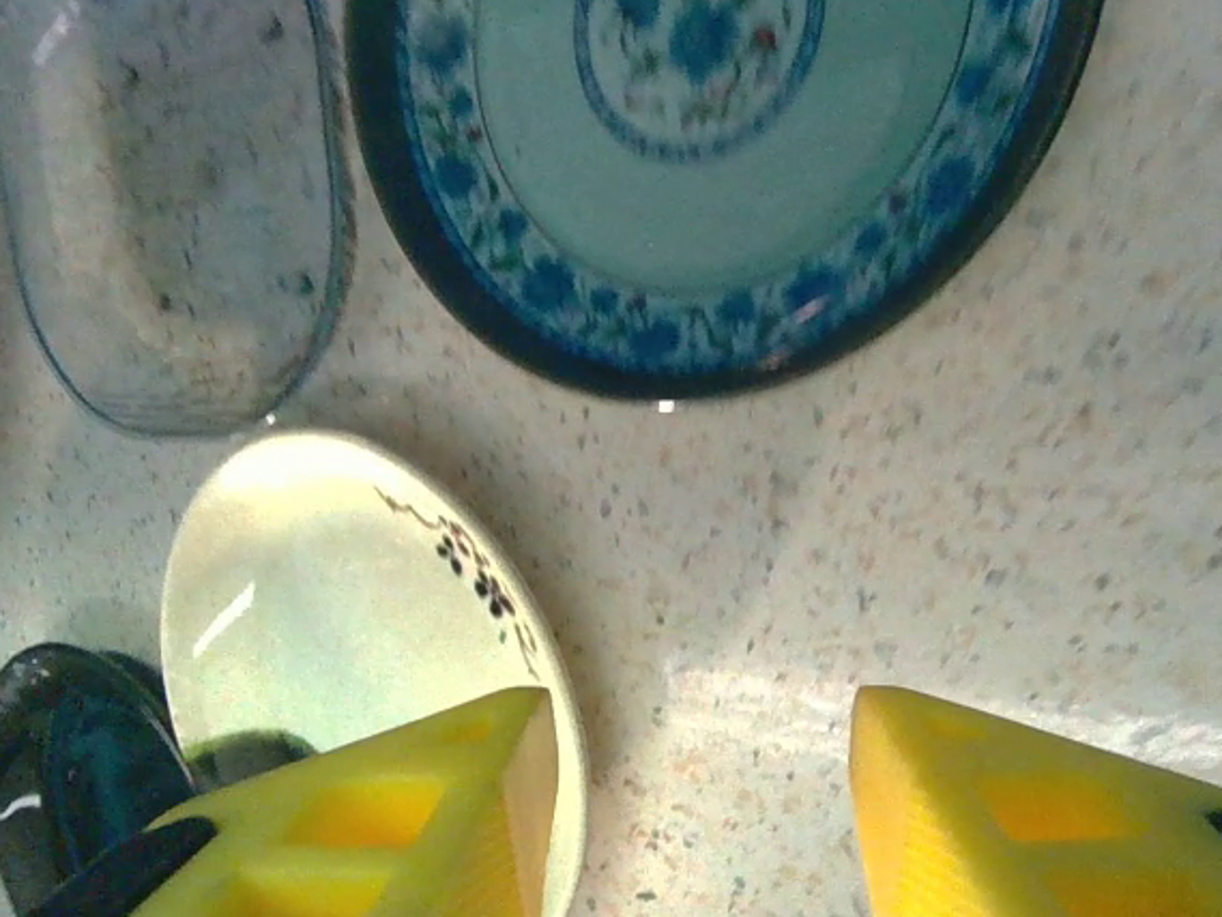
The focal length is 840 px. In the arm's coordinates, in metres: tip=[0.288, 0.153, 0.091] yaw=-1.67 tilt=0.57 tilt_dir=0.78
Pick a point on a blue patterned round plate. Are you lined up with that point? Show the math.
Blue patterned round plate: pixel (684, 136)
Spot straight below the gripper: (883, 556)
Gap right in the image: about -0.038 m
Gap up in the image: about 0.083 m
Image right, in the arm's axes = (cos(yaw), sin(yaw)) = (cos(-1.67), sin(-1.67)) = (-0.099, -0.995)
Image up, in the arm's axes = (-sin(yaw), cos(yaw)) = (0.995, -0.099)
Move = gap right * image right + gap up * image up = -0.038 * (-0.099, -0.995) + 0.083 * (0.995, -0.099) = (0.086, 0.030) m
Goal = tip + move = (0.288, 0.153) + (0.086, 0.030) = (0.374, 0.183) m
Length of the move = sqrt(0.086^2 + 0.030^2) = 0.091 m
Lined up (within 0.02 m)? 0.091 >= 0.02, so no
